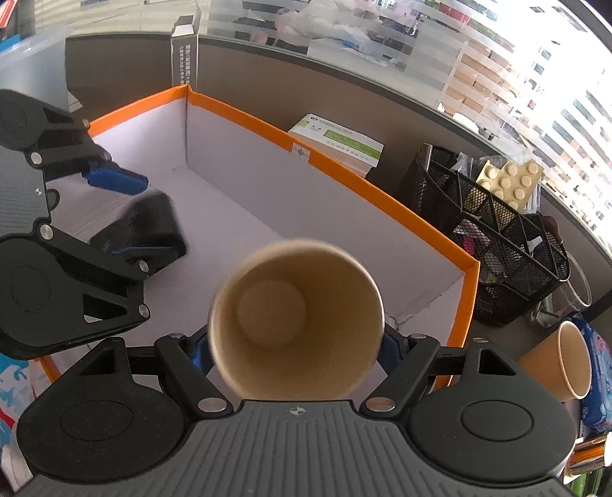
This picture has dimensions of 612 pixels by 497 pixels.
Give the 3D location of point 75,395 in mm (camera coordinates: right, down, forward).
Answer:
(-54, 35, 48)

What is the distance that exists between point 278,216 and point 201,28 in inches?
10.40

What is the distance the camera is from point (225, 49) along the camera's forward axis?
26.1 centimetres

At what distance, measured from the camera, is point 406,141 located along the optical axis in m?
0.27

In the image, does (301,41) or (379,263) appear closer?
(379,263)

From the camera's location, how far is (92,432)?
0.04 m

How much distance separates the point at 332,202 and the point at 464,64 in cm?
19.7

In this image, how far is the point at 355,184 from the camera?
177mm

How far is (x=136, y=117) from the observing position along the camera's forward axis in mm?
199

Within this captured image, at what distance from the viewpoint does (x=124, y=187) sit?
0.538 feet

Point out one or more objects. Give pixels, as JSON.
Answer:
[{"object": "tan paper cup", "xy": [297, 324]}, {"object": "black mesh organiser", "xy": [497, 225]}]

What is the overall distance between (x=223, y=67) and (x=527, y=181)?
1.196ft

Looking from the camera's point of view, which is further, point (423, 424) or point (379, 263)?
point (379, 263)

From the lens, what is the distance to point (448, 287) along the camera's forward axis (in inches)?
6.80

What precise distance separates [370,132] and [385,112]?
29 millimetres

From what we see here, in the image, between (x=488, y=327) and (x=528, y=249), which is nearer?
(x=528, y=249)

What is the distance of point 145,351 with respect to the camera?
8.2 centimetres

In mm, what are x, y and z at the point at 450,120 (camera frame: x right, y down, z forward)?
(157, -134, 233)
